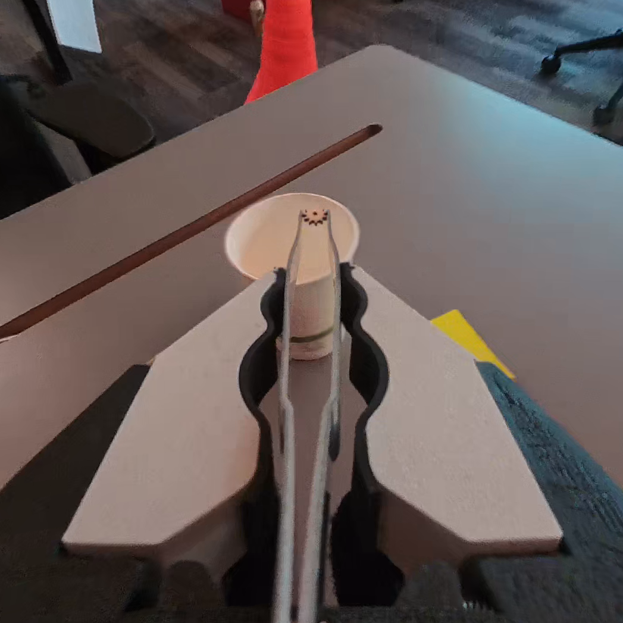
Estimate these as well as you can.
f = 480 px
Tell me the distance from the viewpoint to the small toothed gear near <315, 217>. Roughly is fine. Answer in a sentence.
=> The small toothed gear near <315, 217> is at a depth of 252 millimetres.
Quick one: depth of the white paper cup near <265, 239>? Roughly is fine. Answer in a sentence.
=> From where the picture was taken, the white paper cup near <265, 239> is about 358 millimetres away.
What is the depth value of the surface at <63, 367>? Roughly is fine. Answer in a sentence.
=> Relative to the camera, the surface at <63, 367> sits at a depth of 413 millimetres.
The surface at <460, 474> or the surface at <572, 320>, which one's closer? Answer in a sentence.
=> Comparing the surface at <572, 320> and the surface at <460, 474>, the smaller distance from the camera belongs to the surface at <460, 474>.
